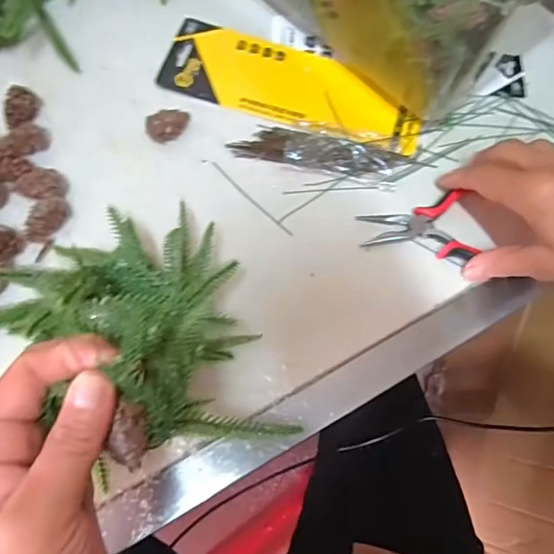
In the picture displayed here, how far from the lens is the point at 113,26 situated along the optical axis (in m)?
0.418

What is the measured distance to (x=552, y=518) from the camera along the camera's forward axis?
25.67 inches

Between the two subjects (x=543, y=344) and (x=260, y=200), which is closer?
(x=260, y=200)

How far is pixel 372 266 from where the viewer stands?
0.352 meters

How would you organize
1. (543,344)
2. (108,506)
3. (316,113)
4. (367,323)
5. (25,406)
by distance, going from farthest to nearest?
(543,344) → (316,113) → (367,323) → (108,506) → (25,406)

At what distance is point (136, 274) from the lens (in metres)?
0.290

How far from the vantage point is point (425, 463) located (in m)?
0.501

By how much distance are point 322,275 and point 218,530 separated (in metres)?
0.779

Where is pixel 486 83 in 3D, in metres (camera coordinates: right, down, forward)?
(0.178, -0.165, 0.405)

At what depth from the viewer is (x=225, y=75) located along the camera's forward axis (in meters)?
0.403

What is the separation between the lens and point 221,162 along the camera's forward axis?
0.376 metres

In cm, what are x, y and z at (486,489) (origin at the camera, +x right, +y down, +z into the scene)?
(32.5, 32.9, 73.7)

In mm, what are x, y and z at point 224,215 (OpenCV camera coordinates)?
(-40, -47, 363)

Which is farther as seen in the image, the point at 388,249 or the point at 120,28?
the point at 120,28

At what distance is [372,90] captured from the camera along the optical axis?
0.403m

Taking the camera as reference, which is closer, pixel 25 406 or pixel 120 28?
pixel 25 406

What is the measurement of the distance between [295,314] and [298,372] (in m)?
0.041

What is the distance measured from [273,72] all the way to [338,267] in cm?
18.5

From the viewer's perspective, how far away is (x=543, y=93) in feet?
1.331

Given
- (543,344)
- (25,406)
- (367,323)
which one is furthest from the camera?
(543,344)

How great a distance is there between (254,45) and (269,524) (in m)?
0.730

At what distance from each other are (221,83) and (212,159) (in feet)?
0.242

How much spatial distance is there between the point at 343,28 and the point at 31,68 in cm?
26.9
